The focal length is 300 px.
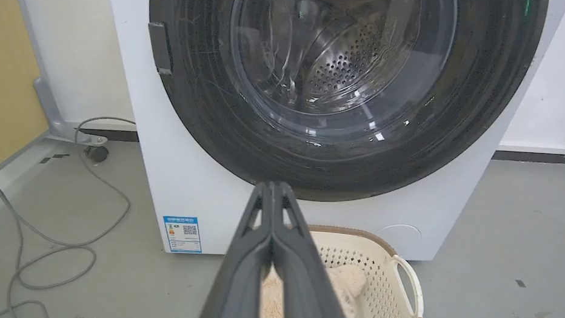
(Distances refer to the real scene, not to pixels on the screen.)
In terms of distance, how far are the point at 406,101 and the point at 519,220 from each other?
2.286 feet

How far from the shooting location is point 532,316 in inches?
23.79

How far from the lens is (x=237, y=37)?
430 mm

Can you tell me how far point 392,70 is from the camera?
0.474m

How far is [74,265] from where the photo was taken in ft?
2.105

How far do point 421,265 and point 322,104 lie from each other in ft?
1.576

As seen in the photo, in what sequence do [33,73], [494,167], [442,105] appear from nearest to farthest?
[442,105] < [33,73] < [494,167]

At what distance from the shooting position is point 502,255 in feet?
2.446

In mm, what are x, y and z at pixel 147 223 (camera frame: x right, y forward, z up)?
(-354, 765, -170)

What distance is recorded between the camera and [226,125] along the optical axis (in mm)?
449

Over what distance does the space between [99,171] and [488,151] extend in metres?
1.043

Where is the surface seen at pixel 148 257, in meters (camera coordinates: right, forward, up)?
(-0.311, 0.675, -0.230)

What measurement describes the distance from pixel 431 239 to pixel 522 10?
45.8 cm

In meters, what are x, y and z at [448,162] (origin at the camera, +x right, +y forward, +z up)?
(0.268, 0.477, -0.006)

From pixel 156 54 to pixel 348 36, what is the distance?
0.277 metres

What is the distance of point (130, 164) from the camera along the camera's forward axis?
0.986 meters

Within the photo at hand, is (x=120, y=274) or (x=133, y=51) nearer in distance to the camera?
(x=133, y=51)

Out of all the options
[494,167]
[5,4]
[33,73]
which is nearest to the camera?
[5,4]

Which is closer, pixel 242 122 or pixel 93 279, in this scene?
pixel 242 122

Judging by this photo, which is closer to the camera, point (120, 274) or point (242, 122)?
point (242, 122)

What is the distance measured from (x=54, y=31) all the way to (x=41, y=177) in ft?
1.494

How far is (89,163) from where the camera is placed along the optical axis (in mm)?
978

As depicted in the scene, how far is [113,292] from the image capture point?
59.5cm
